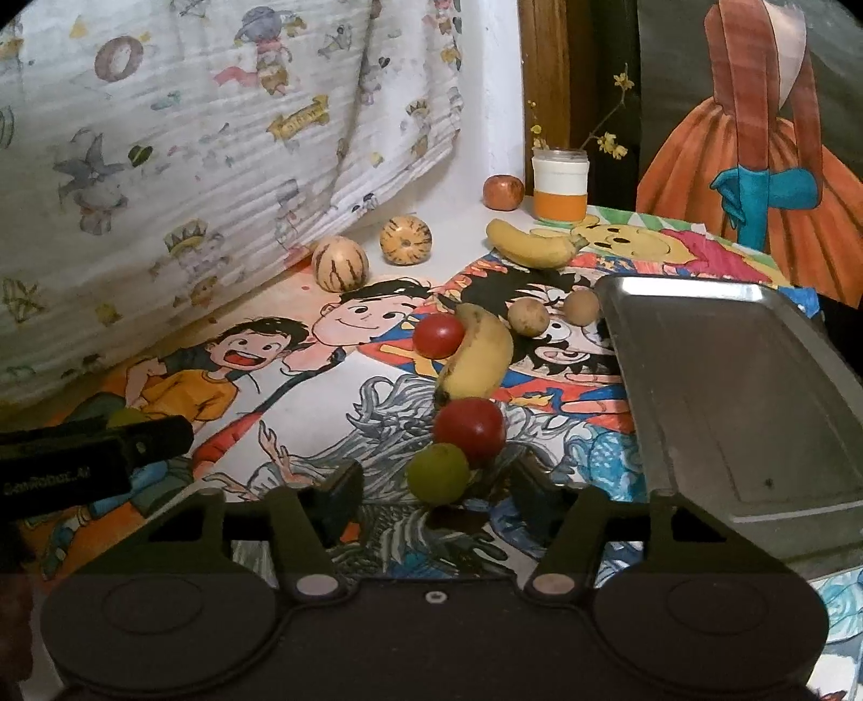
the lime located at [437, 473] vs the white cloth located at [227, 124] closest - the lime
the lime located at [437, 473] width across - 0.026 m
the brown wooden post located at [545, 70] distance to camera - 0.492 m
